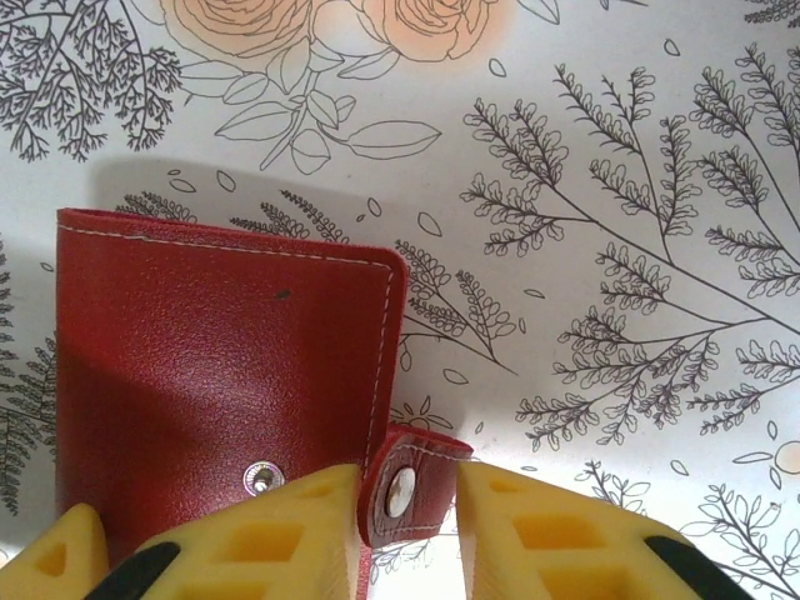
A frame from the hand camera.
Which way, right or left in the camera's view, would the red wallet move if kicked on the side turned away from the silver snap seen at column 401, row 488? right
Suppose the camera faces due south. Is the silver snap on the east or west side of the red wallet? west
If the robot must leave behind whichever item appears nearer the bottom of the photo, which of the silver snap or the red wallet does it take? the red wallet
